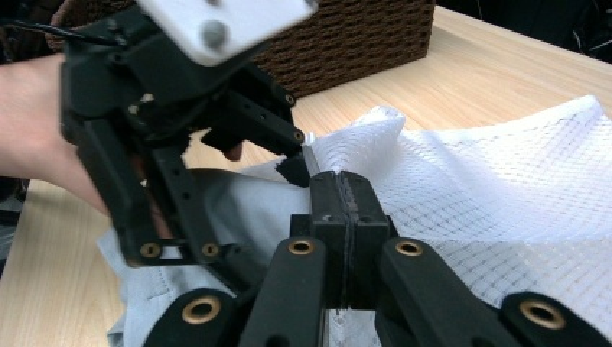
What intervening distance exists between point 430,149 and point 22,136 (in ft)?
0.862

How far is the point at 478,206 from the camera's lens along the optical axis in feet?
0.725

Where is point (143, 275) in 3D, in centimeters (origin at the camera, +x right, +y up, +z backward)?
(-11.0, -6.9, -21.2)

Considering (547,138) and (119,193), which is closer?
(119,193)

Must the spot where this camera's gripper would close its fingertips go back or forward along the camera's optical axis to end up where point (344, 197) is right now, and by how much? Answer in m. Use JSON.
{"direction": "back", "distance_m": 0.021}

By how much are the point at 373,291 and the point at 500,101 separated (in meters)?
0.311

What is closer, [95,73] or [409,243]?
[409,243]

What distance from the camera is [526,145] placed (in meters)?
0.255

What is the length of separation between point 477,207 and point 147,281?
0.231 m

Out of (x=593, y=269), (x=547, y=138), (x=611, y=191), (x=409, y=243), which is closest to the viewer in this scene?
(x=409, y=243)

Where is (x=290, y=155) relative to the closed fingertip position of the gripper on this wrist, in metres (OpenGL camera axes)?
(-0.017, 0.017, -0.071)

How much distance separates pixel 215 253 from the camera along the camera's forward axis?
0.127 m

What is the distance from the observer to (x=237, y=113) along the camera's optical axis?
0.502 feet

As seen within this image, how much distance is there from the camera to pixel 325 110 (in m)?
0.340

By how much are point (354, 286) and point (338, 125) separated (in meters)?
0.253

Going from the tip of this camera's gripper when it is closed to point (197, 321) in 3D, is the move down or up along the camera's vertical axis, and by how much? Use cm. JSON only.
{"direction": "down", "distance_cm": 1.8}

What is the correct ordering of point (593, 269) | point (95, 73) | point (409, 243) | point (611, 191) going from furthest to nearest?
point (611, 191)
point (593, 269)
point (95, 73)
point (409, 243)

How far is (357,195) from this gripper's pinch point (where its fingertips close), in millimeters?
24

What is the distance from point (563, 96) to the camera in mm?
306

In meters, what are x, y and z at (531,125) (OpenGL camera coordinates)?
(0.195, 0.042, -0.268)

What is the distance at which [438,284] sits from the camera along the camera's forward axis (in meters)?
0.058

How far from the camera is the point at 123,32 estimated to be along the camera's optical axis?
0.381 feet

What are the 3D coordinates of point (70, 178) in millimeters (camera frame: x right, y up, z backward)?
(-105, -2, -139)

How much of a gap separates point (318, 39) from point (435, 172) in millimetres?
183

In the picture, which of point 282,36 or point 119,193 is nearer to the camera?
point 119,193

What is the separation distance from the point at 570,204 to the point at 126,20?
28.0cm

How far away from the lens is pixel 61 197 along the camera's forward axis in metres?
0.294
